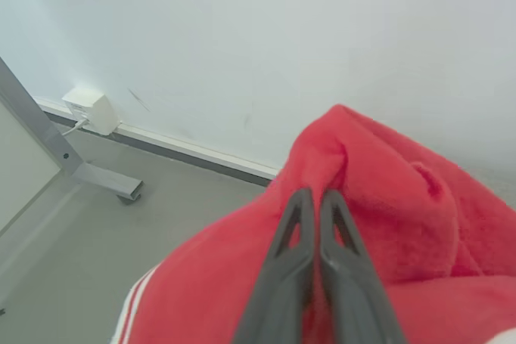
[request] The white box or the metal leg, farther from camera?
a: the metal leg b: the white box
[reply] b
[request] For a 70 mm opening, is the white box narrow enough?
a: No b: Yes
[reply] a
